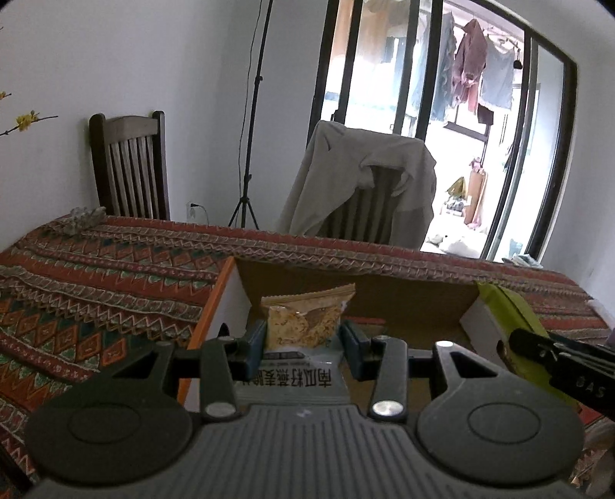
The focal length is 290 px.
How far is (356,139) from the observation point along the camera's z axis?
39.11 inches

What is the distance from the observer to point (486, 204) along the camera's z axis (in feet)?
10.494

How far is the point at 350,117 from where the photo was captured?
1755 mm

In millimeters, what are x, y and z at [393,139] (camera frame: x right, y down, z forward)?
(334, -441, 990)

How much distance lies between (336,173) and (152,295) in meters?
0.849

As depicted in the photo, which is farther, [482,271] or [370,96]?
[370,96]

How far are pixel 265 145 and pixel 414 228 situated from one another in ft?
3.459

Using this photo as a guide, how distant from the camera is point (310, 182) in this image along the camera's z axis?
3.441 ft

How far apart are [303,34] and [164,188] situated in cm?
129.8

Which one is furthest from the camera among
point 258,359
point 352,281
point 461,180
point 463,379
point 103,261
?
point 461,180

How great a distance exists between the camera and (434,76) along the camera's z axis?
60.98 inches

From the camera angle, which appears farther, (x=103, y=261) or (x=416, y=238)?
(x=416, y=238)

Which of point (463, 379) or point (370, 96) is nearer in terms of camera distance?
point (463, 379)

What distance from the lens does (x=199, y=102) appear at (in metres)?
1.247

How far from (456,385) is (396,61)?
2202mm

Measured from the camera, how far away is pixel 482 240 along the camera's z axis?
2.507 m

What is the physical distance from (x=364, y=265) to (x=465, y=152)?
372.7 centimetres

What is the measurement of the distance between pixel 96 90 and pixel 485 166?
4.164m

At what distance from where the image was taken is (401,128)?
1752mm

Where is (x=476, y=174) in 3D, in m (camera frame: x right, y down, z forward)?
(2.335, -1.111, 3.319)

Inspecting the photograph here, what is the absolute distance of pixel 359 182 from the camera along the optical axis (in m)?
1.039

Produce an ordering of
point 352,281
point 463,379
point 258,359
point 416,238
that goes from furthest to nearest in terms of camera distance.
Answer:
point 416,238
point 352,281
point 258,359
point 463,379

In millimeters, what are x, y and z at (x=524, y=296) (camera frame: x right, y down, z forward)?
(445, 82, 457)
